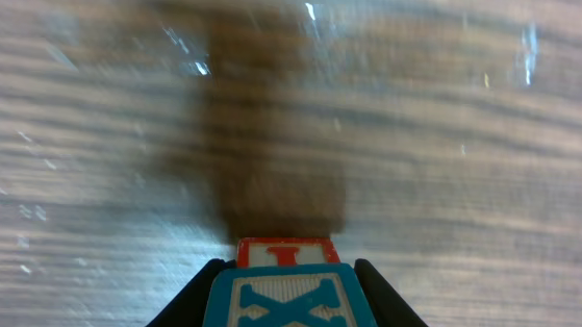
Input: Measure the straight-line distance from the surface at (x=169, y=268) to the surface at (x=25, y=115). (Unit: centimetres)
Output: 6.0
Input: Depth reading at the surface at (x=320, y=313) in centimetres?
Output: 7.1
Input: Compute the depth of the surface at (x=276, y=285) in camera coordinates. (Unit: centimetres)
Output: 8.0
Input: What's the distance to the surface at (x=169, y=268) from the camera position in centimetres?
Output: 10.8
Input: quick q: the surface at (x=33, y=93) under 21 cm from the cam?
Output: Yes.
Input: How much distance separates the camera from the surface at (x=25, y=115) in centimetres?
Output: 8.7
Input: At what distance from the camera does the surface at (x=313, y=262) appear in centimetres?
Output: 9.6
